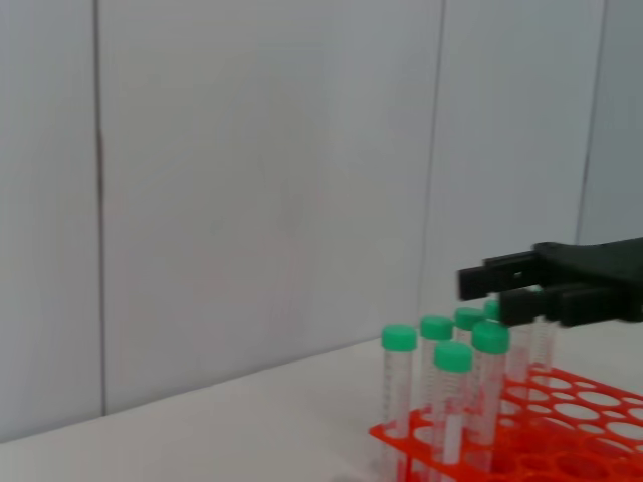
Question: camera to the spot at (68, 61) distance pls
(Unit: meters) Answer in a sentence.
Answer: The range from the camera to the spot at (68, 61) is 0.422 meters.

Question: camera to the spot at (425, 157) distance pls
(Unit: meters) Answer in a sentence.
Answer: The range from the camera to the spot at (425, 157) is 0.691 meters.

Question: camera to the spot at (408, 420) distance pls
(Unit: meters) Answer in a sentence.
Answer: The range from the camera to the spot at (408, 420) is 0.374 meters.

